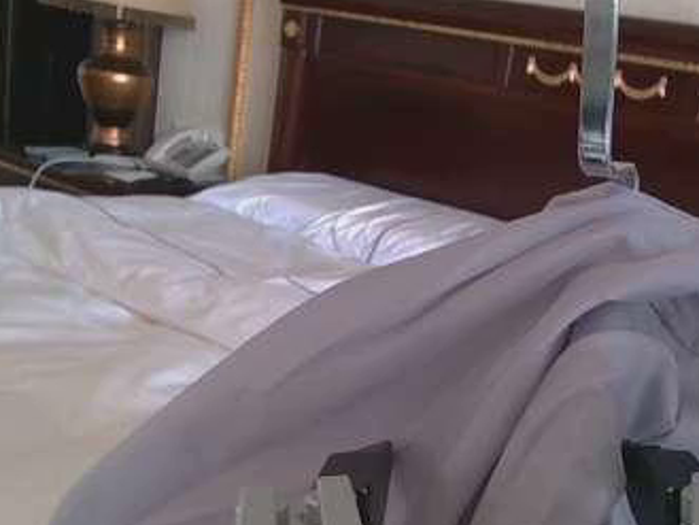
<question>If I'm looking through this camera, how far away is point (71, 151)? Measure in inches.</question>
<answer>103.5 in</answer>
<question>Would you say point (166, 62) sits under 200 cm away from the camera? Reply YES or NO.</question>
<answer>NO</answer>
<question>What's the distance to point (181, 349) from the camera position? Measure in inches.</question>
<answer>44.9 in</answer>
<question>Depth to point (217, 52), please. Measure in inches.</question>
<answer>107.0 in</answer>
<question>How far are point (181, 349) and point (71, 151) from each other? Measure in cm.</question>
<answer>166.8 cm</answer>
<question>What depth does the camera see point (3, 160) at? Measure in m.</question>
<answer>2.449 m</answer>
